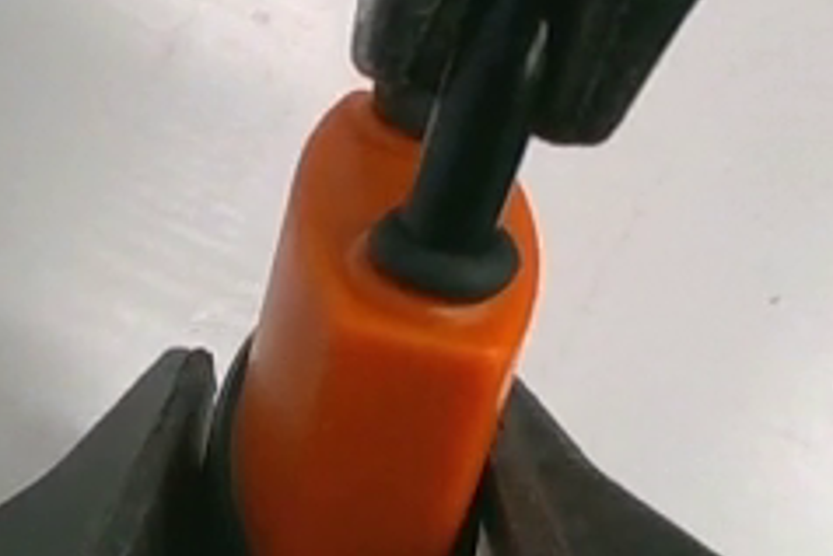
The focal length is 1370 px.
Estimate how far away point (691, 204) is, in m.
0.25
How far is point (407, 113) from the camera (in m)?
0.10
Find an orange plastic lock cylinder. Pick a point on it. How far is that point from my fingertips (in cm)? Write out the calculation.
Where the fingertips would meet: at (330, 381), depth ≈ 14.9 cm
Orange plastic lock cylinder: at (376, 382), depth ≈ 9.7 cm
Forward = object depth - fingertip depth = 9.7 - 14.9 = -5.2 cm
Right of the fingertips ≈ 0.5 cm
Down from the fingertips ≈ -0.6 cm
Distance = sqrt(forward^2 + right^2 + down^2) = sqrt((-5.2)^2 + 0.5^2 + (-0.6)^2) = 5.3 cm
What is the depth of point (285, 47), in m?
0.22
